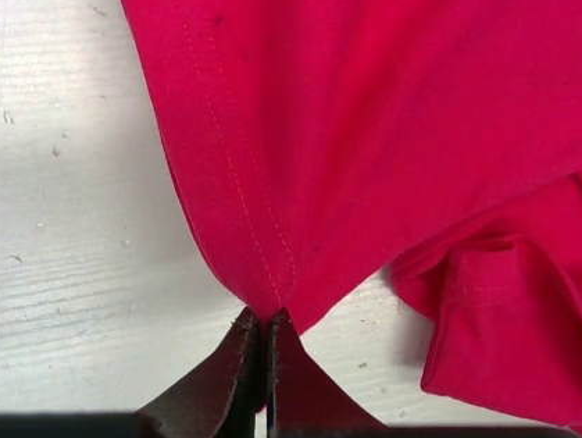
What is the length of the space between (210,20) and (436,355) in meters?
0.151

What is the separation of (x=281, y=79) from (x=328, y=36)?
2.2 centimetres

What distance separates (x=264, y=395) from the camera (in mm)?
88

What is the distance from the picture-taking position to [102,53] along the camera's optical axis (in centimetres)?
18.5

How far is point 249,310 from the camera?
0.146 metres

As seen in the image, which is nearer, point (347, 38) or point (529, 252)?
point (347, 38)

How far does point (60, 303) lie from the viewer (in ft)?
0.648

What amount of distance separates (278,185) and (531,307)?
11.5 cm

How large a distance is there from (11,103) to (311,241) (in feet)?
0.366

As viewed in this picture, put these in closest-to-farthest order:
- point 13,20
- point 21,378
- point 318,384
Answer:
point 318,384, point 13,20, point 21,378

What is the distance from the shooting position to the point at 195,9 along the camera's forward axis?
0.191 metres

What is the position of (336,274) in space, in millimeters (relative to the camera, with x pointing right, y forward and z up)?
(17, 198, -20)

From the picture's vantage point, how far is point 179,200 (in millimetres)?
195

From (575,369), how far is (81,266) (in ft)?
0.659

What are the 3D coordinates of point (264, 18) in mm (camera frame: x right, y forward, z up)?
(-9, 191, 69)

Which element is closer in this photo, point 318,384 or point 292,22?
point 318,384

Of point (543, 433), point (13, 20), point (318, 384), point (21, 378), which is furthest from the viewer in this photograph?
point (21, 378)

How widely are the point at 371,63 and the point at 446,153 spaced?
1.69 inches

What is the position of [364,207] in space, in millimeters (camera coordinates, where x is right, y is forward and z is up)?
(27, 197, 4)

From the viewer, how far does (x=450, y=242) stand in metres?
0.214

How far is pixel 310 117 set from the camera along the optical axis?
191 millimetres

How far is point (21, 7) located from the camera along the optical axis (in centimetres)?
17.9

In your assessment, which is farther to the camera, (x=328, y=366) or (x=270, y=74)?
(x=328, y=366)
